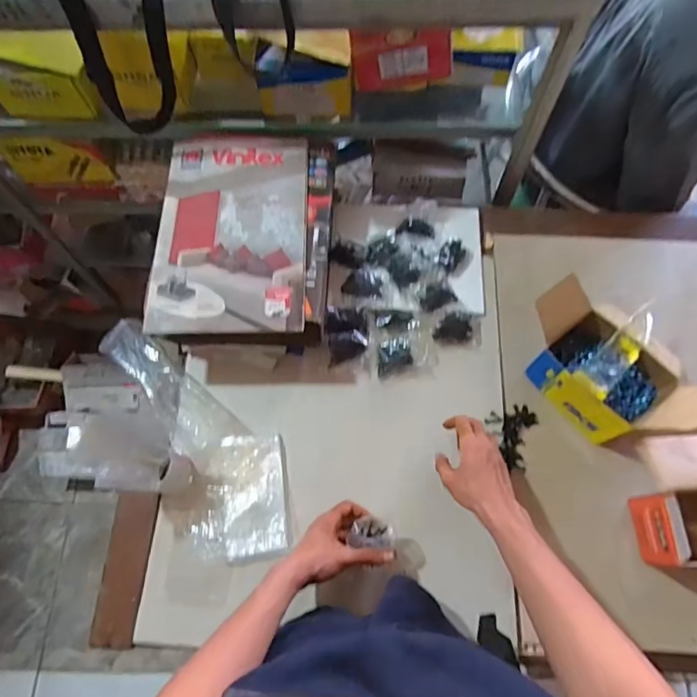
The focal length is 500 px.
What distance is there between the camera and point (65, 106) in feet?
2.702

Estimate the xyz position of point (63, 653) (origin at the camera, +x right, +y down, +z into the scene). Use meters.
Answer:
(-0.758, 0.810, 1.317)

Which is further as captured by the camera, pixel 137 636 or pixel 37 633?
pixel 37 633

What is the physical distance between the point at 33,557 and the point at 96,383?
1.623ft

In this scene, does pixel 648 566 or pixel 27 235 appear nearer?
pixel 648 566

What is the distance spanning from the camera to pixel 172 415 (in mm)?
717

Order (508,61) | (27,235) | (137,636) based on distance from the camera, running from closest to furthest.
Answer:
(137,636)
(508,61)
(27,235)

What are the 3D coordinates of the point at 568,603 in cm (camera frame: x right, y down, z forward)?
(18.6, 21.5, 41.8)

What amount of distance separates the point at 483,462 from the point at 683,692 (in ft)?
3.749

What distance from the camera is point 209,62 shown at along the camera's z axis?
84.8 centimetres

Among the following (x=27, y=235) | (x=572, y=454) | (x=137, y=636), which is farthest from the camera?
(x=27, y=235)

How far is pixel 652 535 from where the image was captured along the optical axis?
61.8cm

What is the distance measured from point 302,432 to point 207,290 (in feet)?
0.783

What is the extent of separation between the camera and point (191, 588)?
63.2cm

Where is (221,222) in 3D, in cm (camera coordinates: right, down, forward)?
(-18.4, -18.2, 71.5)

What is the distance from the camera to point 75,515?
141.0 centimetres

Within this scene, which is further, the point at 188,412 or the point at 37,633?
the point at 37,633

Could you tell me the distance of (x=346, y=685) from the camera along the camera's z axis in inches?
12.61

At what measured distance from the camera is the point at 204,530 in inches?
25.73

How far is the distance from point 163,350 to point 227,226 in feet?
0.697

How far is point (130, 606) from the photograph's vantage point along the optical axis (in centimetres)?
63.1

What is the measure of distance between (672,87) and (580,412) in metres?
0.521

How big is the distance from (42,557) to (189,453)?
1007mm
